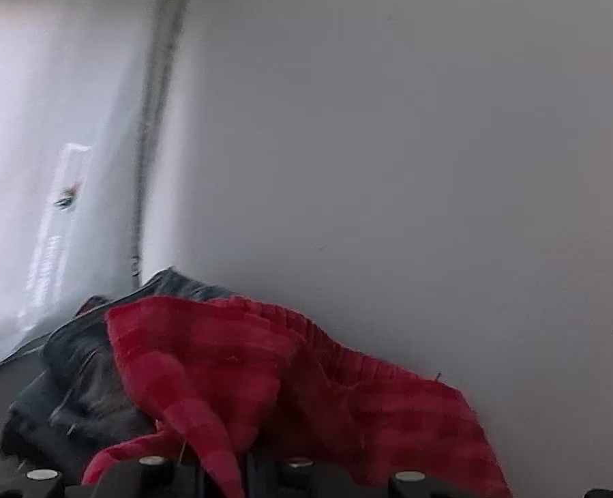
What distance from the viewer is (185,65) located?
0.567m

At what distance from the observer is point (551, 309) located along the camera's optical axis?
38.9cm

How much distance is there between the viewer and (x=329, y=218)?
0.514m

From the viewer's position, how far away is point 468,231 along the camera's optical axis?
42.8cm

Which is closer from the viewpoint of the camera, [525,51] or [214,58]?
[525,51]

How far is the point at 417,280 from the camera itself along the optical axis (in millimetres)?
469

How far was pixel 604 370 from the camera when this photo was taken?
1.213 ft

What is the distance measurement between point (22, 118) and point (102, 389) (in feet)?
0.930

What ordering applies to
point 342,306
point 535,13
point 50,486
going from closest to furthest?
point 50,486 < point 535,13 < point 342,306

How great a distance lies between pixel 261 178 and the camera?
54.7 centimetres

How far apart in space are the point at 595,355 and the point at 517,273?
0.097 metres

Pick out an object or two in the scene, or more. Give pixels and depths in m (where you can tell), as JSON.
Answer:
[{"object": "plain wall", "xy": [502, 95], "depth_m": 0.387}, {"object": "red checked garment", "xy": [229, 368]}]

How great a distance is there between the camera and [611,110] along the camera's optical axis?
333 millimetres

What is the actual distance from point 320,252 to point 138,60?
0.983 ft

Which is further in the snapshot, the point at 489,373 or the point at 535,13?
the point at 489,373

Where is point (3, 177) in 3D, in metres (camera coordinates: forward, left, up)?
(0.454, 0.302, 0.082)

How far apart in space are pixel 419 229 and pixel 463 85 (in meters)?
0.136

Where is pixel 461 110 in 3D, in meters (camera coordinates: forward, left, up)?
(0.412, -0.133, 0.118)
